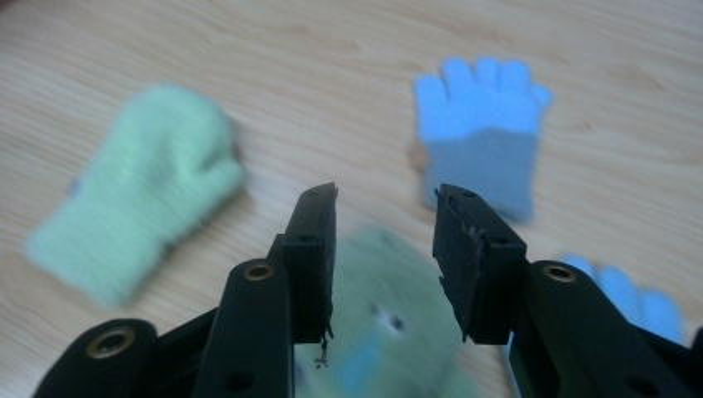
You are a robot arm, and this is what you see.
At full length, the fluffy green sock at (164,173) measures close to one hundred seven millimetres.
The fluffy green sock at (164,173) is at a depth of one hundred seventy-nine millimetres.
